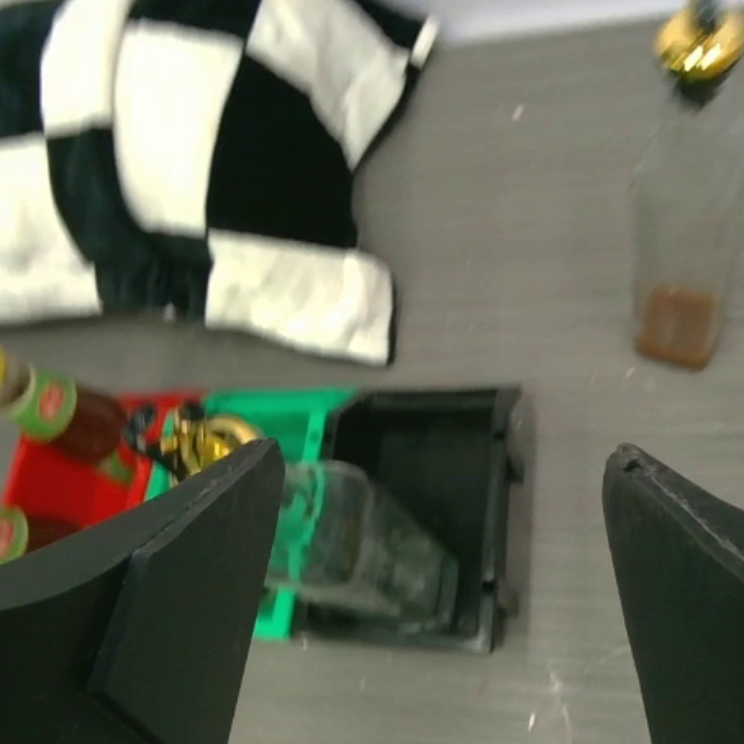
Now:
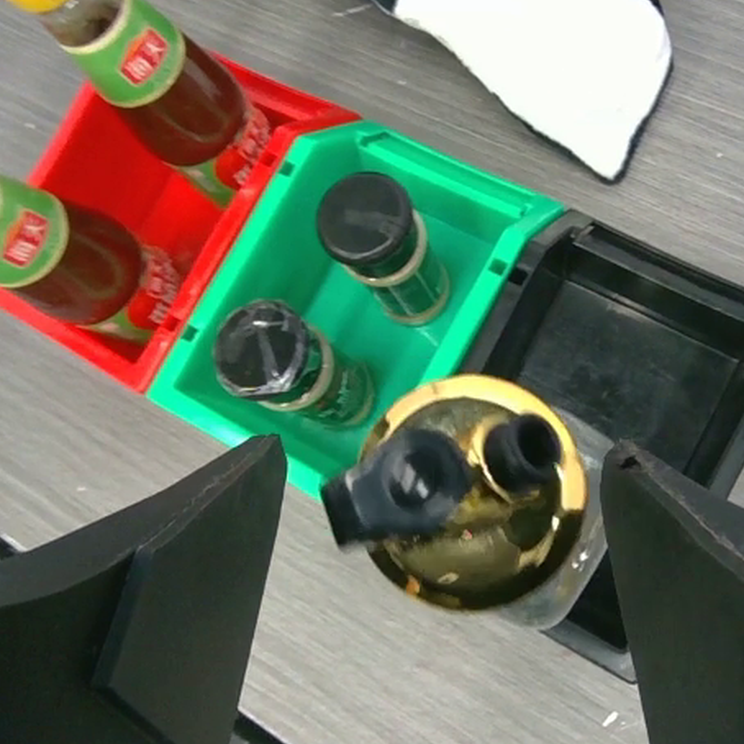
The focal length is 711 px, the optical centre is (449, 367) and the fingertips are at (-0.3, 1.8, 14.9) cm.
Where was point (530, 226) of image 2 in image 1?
[329, 405]
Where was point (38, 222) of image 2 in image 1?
[8, 526]
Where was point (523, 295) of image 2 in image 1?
[335, 449]
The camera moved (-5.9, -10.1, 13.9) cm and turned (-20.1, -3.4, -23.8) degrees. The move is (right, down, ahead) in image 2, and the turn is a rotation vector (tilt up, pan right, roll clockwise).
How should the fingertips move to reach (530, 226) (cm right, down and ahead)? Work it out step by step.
In image 1: (329, 405)
Lens distortion: small
With the camera's turn undone = (329, 405) rotated by (20.1, 3.4, 23.8) degrees = (414, 111)
Parallax in x = 414 - 530 = -116 px
Pixels from centre = 414 - 449 = -35 px
Depth = (focal length * move right - pixels from centre * move ahead) / parallax = (711 * (-5.9) - (-35) * 13.9) / (-116) = (-4194.9 - (-486.5)) / (-116) = -3708.4 / (-116) = 32.0 cm
Right of the camera = (x - centre x) * depth / focal length = (530 - 449) * 32.0 / 711 = 3.6 cm
Down from the camera = (y - centre y) * depth / focal length = (226 - 367) * 32.0 / 711 = -6.3 cm
From the fingertips = (right, down, depth) - fingertips = (3.6, -6.3, 32.0) - (-0.3, 1.8, 14.9) = (3.9, -8.1, 17.1) cm
Between the fingers? no
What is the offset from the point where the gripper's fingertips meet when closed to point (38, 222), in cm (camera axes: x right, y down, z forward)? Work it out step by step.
In image 1: (8, 526)
Lens distortion: small
With the camera's turn undone = (8, 526) rotated by (20.1, 3.4, 23.8) degrees = (78, 98)
Parallax in y = 98 - 222 = -124 px
Pixels from centre = 98 - 367 = -269 px
Depth = (focal length * move down - pixels from centre * move ahead) / parallax = (711 * (-10.1) - (-269) * 13.9) / (-124) = (-7181.1 - (-3739.1)) / (-124) = -3442 / (-124) = 27.8 cm
Right of the camera: about -16.3 cm
Down from the camera: about -5.7 cm
From the fingertips = (right, down, depth) - fingertips = (-16.3, -5.7, 27.8) - (-0.3, 1.8, 14.9) = (-16.0, -7.5, 12.9) cm
Between the fingers? no
